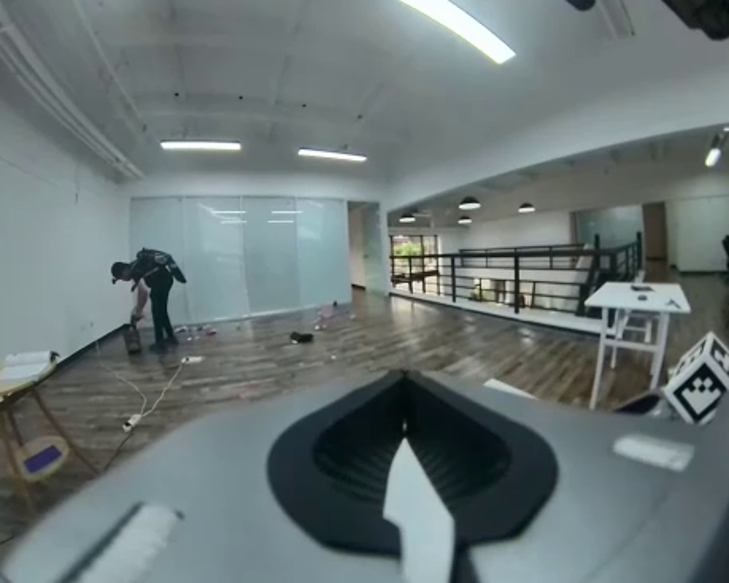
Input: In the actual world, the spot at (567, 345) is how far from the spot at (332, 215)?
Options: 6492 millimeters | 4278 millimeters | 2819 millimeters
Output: 4278 millimeters
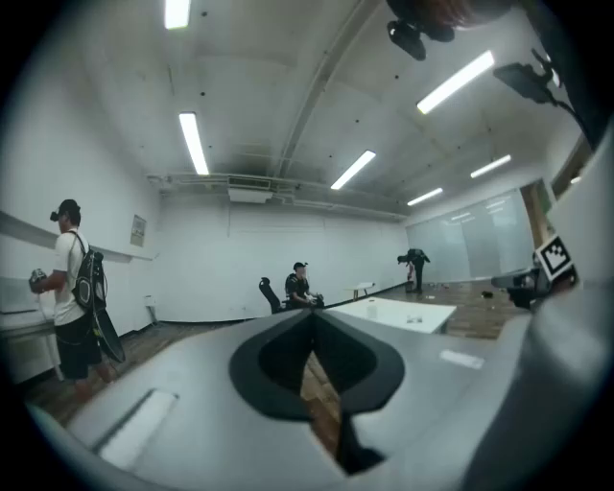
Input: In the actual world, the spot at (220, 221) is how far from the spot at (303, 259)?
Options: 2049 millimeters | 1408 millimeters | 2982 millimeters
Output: 2049 millimeters
